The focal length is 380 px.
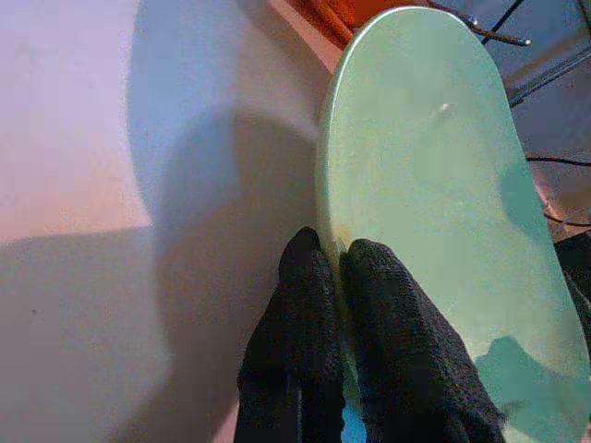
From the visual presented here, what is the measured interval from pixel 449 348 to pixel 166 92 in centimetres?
10.9

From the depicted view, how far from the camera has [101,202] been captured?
91 millimetres

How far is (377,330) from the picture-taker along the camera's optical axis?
6.7 centimetres

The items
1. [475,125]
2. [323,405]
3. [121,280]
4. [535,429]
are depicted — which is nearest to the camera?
[323,405]

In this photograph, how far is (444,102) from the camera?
0.184 meters

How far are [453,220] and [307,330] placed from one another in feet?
0.476

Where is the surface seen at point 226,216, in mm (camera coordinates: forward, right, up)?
(116, -22, 3)

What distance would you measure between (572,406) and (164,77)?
0.771 ft

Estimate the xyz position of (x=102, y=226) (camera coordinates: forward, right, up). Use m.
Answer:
(0.089, -0.047, 0.000)

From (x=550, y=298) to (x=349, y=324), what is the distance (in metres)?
0.188

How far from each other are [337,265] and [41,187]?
0.069 meters

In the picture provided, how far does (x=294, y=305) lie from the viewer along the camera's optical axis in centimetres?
6.9

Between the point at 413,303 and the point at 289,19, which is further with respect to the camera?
the point at 289,19

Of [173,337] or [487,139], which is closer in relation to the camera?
[173,337]

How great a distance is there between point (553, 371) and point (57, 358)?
0.718 ft

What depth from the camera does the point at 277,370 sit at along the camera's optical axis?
0.062 m

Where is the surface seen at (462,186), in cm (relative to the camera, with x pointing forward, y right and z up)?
(19.6, 8.7, 2.0)

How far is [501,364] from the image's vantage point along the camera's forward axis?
0.570 ft

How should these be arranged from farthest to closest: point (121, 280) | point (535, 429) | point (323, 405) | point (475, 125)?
1. point (475, 125)
2. point (535, 429)
3. point (121, 280)
4. point (323, 405)

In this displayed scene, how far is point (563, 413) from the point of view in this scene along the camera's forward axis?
0.178 metres

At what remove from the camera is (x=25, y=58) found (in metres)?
0.091

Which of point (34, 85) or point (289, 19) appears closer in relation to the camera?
point (34, 85)

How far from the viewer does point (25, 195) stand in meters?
0.081
